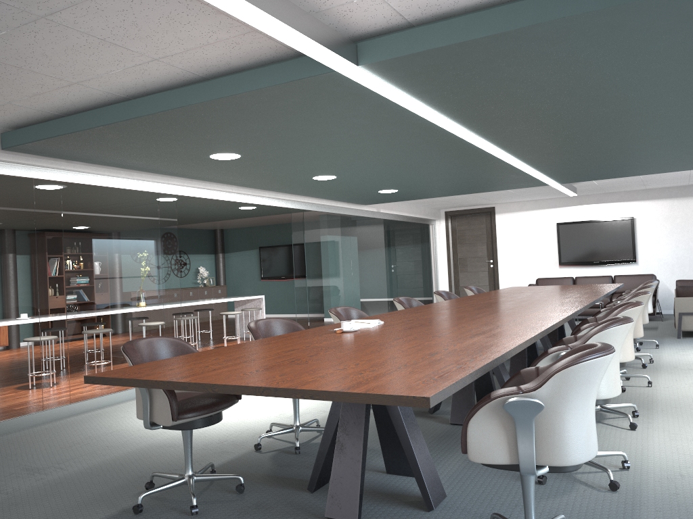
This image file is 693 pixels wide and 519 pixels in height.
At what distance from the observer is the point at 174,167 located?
529 cm

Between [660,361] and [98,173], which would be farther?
[660,361]

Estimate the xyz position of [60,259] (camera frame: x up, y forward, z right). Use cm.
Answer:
(0, 478, -228)

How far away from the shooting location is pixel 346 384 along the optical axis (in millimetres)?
1818

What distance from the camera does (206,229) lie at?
14839 mm

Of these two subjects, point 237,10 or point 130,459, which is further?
point 130,459

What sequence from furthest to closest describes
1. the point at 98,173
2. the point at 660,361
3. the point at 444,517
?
the point at 660,361, the point at 98,173, the point at 444,517

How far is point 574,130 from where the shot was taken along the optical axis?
182 inches

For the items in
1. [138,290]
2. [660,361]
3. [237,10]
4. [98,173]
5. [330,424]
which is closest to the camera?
[237,10]

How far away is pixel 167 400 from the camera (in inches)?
103

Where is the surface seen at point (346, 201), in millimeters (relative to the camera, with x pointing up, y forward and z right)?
(834, 8655, -5)

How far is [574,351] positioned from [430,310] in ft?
8.10

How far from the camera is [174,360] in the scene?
254cm

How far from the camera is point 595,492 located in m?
2.69

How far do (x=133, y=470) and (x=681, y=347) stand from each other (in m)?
5.96

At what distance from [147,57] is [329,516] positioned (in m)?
2.38

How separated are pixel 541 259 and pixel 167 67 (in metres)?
9.48

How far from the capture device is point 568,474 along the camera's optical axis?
9.59 ft

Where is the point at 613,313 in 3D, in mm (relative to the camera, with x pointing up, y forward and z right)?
(-331, 3646, 1622)

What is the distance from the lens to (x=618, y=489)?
2705 millimetres

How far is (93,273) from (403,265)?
21.4ft

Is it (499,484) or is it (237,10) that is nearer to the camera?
(237,10)

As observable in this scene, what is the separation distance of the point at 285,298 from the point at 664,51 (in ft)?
39.0
